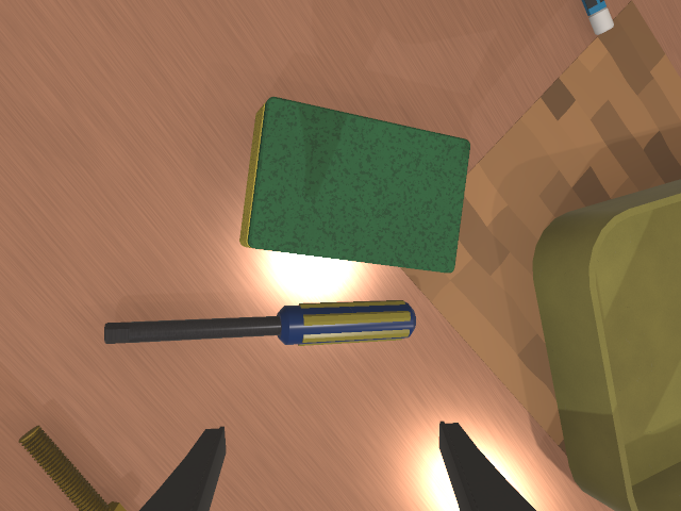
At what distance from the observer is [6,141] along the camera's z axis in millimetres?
231

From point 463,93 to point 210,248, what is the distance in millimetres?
162

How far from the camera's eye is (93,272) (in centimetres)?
24.4

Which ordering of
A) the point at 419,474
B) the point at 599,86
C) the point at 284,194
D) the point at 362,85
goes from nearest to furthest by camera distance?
the point at 284,194, the point at 362,85, the point at 419,474, the point at 599,86

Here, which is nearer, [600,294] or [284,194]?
[284,194]

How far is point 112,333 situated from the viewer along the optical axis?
23.4cm

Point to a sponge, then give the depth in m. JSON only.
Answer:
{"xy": [353, 187], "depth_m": 0.249}

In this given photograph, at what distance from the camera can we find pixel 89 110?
9.47 inches

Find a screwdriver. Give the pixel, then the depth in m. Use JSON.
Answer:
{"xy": [285, 325], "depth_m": 0.255}

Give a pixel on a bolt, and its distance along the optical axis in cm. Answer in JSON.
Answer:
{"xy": [65, 473], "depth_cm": 23.3}

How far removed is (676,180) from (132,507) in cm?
37.0

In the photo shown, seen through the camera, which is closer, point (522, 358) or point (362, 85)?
point (362, 85)

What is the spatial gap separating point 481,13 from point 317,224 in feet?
0.526

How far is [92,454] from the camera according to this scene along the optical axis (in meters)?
0.247

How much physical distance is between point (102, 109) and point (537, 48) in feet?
0.783

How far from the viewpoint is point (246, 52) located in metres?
0.262

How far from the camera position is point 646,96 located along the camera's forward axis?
0.343 m

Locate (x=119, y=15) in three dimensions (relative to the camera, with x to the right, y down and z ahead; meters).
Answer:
(-0.099, -0.107, 0.243)

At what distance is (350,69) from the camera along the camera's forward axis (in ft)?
0.915

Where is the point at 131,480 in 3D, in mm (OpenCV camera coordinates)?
(-97, 105, 253)
